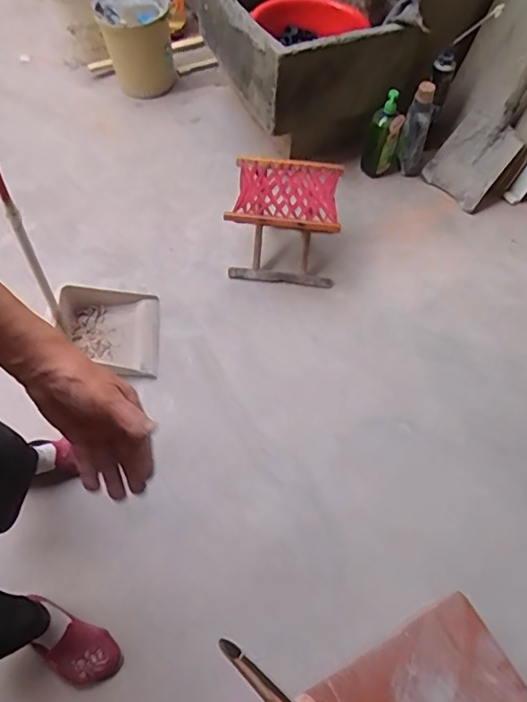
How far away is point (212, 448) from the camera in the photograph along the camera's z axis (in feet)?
3.964

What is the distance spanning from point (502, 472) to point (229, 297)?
0.809 metres

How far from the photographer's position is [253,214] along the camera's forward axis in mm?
1287

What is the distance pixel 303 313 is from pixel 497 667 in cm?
86.8

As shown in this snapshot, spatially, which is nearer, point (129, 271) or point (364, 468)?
point (364, 468)

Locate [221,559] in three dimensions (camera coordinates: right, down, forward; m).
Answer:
(-0.088, 0.441, 1.102)

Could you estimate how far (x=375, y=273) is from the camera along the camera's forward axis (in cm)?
144.2

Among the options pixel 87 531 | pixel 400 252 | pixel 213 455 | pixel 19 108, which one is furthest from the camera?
pixel 19 108

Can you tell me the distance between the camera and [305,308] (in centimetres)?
140.4

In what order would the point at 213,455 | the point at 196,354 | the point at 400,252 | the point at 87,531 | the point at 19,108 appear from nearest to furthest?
the point at 87,531
the point at 213,455
the point at 196,354
the point at 400,252
the point at 19,108

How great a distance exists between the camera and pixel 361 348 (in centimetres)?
134.5

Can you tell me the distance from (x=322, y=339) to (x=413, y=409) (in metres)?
0.287

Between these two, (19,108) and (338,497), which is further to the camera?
(19,108)

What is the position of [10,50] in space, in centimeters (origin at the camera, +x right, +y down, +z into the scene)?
(-83.0, -98.5, 171.1)

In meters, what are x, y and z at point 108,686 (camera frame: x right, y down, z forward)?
(-0.289, 0.626, 0.974)

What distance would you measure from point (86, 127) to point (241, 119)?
0.498 m

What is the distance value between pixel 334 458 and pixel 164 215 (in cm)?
85.2

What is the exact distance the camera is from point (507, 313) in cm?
141.4

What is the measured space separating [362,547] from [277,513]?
0.635 ft

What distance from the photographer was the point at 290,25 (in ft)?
4.704

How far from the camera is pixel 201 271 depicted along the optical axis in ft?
4.796

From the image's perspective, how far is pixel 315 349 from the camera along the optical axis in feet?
4.430

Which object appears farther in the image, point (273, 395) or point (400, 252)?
point (400, 252)
